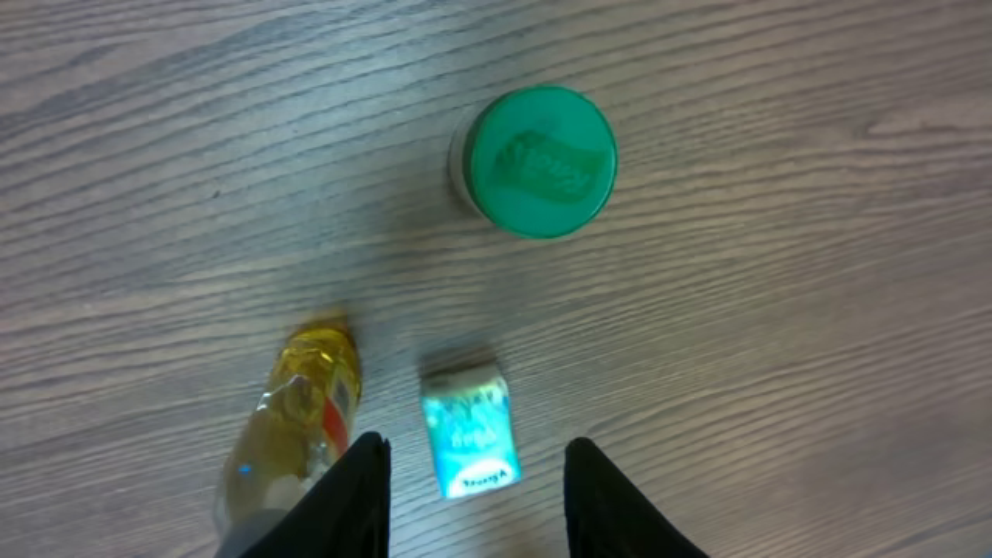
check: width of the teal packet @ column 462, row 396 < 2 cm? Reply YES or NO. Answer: NO
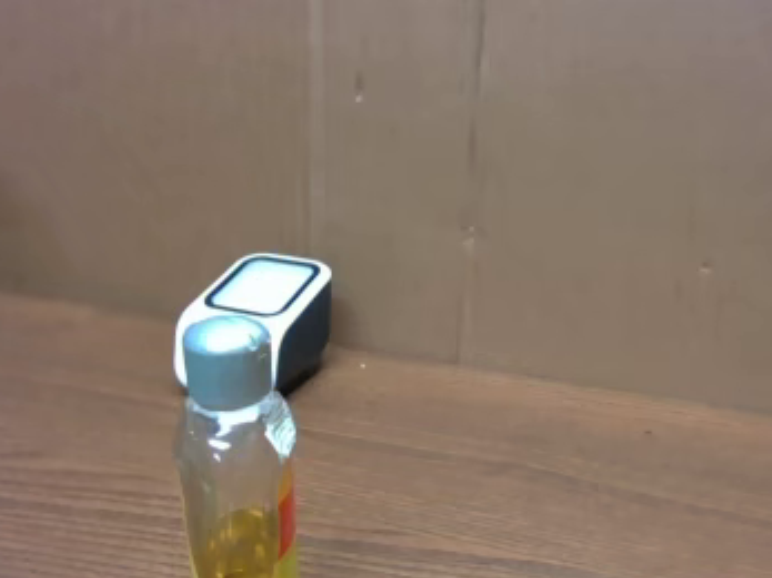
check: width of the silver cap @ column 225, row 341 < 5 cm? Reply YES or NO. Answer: YES
